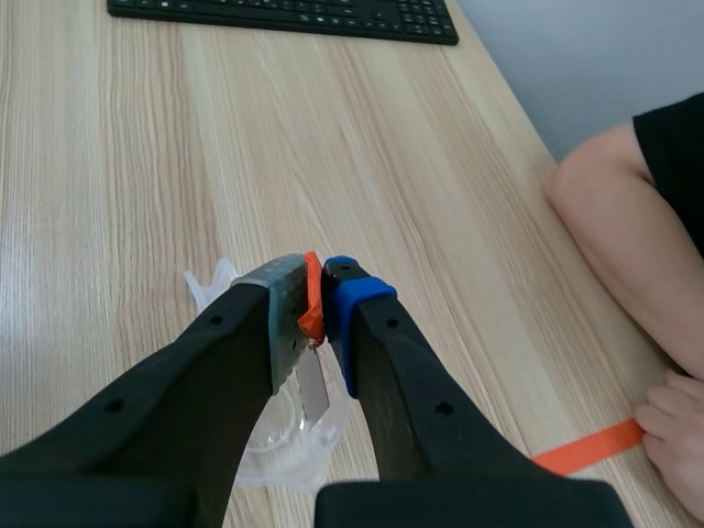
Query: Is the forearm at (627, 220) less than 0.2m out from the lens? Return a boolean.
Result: False
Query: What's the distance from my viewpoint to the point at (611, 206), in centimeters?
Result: Approx. 39.8cm
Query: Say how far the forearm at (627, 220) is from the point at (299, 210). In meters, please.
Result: Approx. 0.297m
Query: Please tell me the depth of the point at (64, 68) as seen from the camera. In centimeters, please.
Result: Approx. 38.7cm
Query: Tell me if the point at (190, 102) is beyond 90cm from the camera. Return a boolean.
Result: False
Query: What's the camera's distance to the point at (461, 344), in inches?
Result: Approx. 14.1in
